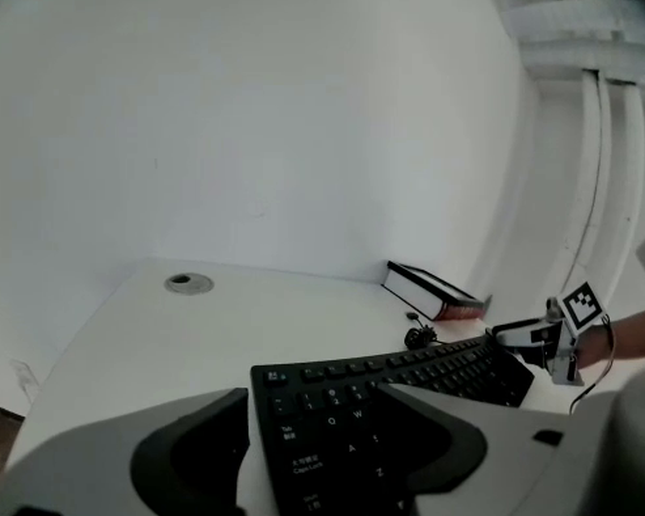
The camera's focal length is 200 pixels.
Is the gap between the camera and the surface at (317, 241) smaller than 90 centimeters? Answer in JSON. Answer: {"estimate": true}
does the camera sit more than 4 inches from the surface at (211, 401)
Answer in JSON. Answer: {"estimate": false}
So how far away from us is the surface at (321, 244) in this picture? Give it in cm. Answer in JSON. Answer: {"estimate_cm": 41}
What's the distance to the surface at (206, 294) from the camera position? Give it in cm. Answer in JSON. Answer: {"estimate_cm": 24}
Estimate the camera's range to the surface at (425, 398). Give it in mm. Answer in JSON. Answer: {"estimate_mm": 58}
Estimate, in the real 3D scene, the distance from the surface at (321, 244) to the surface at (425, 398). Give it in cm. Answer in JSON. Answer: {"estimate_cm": 36}
